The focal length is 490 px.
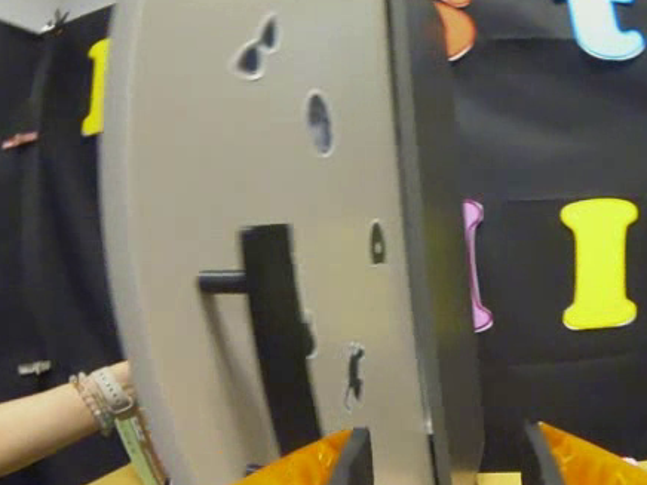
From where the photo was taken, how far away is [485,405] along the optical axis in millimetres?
525

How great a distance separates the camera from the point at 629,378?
0.455 metres

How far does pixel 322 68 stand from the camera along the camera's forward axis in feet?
0.566

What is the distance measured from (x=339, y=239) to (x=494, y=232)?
38.2 centimetres

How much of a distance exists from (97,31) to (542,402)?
3.825ft

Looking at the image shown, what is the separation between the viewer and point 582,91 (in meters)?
0.467

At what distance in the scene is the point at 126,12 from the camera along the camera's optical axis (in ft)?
0.280

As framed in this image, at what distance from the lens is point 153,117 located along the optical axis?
3.64 inches

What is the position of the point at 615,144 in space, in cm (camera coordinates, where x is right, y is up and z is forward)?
(32.5, 12.6, 45.5)

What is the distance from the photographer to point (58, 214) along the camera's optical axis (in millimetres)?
914

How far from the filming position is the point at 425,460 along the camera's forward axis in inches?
10.09

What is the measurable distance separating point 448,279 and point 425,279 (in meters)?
0.058

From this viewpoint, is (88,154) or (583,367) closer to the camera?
(583,367)

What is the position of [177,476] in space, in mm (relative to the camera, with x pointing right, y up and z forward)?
(-35, -57, 90)

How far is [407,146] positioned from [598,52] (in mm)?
388

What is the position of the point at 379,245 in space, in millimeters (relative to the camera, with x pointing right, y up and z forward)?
(26, -2, 222)

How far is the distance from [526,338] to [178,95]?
1.669ft

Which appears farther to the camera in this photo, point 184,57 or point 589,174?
point 589,174

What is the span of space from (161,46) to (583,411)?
1.920 feet

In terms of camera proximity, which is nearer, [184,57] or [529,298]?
[184,57]

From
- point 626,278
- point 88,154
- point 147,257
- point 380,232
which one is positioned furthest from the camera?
point 88,154

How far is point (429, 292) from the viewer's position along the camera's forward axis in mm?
259

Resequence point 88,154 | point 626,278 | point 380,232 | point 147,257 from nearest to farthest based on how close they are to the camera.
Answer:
point 147,257 → point 380,232 → point 626,278 → point 88,154
